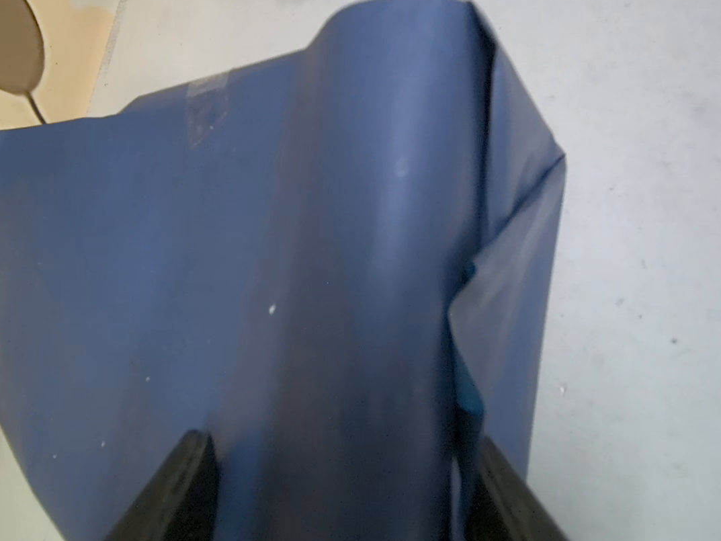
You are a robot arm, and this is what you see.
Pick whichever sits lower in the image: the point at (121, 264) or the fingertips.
The fingertips are lower in the image.
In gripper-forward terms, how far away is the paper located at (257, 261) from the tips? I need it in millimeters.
I'd say 27 mm.
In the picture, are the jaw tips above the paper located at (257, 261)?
No.
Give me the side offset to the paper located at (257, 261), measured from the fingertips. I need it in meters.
0.019 m left or so.
